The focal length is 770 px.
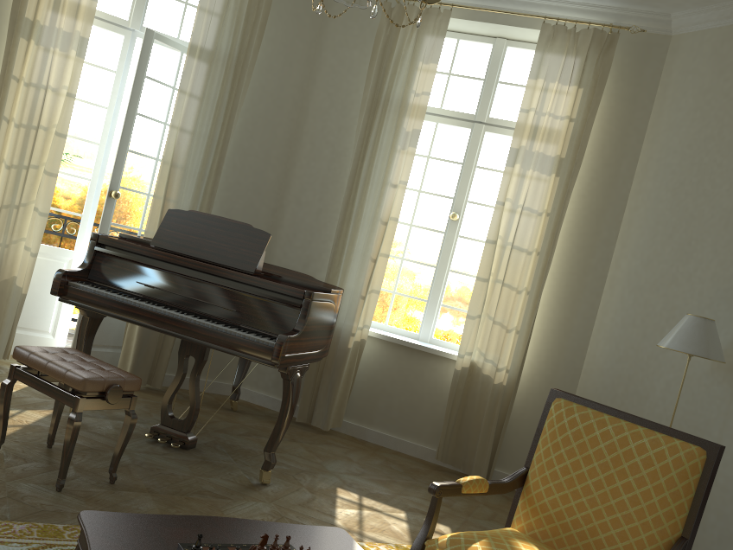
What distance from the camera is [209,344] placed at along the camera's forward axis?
4.16 metres

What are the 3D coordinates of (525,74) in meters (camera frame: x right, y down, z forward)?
(1.27, -1.60, 6.23)

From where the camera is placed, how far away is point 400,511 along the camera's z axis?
4.54 meters

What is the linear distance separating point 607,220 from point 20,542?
4405 mm

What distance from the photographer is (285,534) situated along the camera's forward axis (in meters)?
2.41

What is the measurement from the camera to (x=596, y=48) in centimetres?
560

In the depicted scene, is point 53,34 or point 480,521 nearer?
point 480,521

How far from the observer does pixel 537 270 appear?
564cm

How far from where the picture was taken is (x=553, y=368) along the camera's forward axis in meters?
5.73

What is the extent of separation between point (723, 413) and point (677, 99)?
87.1 inches

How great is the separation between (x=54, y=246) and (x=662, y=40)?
4.83 meters

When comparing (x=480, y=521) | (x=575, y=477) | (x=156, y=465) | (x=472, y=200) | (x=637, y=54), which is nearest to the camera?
(x=575, y=477)

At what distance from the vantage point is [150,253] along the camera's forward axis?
4.53m

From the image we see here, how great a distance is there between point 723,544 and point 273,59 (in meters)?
4.70

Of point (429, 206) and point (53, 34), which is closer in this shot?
point (53, 34)

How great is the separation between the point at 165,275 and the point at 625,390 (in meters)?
3.16

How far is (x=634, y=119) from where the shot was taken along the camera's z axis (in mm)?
5669

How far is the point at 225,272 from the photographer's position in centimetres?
438

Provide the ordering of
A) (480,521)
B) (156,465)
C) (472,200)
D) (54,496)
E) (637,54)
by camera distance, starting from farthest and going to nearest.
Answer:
(472,200), (637,54), (480,521), (156,465), (54,496)

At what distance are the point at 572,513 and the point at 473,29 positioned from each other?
176 inches

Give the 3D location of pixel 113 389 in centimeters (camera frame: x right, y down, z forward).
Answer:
(-120, 54, 359)

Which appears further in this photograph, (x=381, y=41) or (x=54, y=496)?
(x=381, y=41)

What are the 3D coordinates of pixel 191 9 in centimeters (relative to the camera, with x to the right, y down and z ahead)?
(-142, -215, 621)
